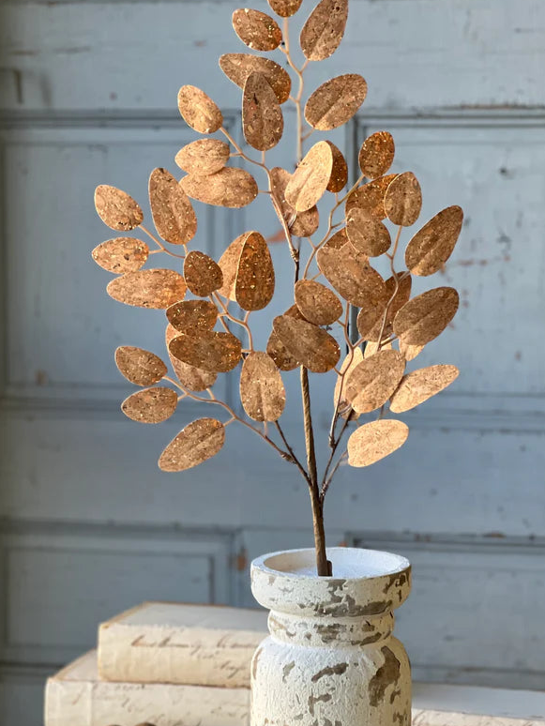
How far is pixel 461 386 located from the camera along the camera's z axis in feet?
6.13

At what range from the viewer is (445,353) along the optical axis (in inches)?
74.0

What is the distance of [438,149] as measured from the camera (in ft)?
6.14

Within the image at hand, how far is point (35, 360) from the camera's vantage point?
6.64ft

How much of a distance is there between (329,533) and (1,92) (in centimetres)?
90

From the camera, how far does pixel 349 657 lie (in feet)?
2.70

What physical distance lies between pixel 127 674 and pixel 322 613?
317 millimetres

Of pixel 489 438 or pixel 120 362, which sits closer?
pixel 120 362

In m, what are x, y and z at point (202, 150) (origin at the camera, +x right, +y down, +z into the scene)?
(-0.05, -0.15, 0.87)

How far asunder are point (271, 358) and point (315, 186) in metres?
0.12

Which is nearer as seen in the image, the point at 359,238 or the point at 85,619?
the point at 359,238

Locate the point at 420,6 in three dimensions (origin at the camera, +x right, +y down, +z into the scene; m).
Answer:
(0.23, -0.55, 1.86)

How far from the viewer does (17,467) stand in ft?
6.64

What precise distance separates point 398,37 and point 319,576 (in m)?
1.23

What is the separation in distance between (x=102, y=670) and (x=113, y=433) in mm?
927

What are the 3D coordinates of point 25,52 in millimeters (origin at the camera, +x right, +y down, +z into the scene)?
(-406, -510, 2001)

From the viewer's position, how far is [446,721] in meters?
0.97

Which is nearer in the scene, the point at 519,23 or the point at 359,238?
the point at 359,238

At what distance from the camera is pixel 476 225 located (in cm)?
186

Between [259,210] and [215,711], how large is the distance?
3.38 feet

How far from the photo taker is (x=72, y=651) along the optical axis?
6.58 feet
